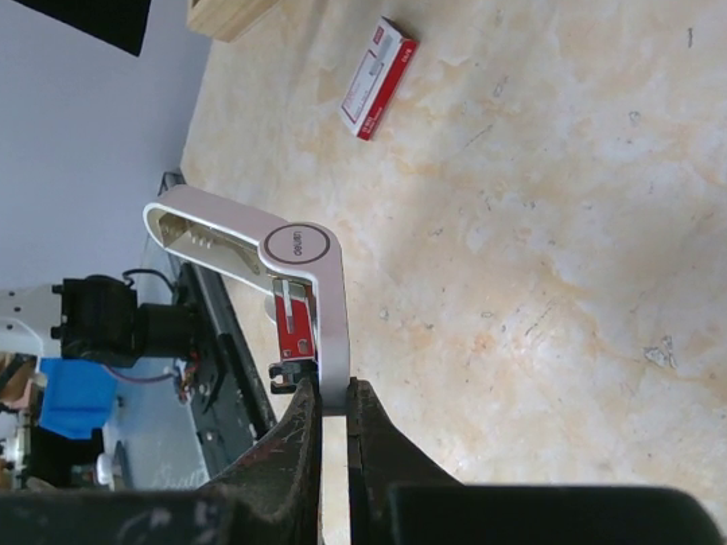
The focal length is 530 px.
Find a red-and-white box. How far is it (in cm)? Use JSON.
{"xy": [377, 58], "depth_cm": 33.7}
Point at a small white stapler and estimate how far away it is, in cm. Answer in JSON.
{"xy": [317, 273], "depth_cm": 15.6}
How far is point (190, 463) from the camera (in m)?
0.621
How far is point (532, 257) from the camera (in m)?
0.246
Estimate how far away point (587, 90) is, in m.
0.227
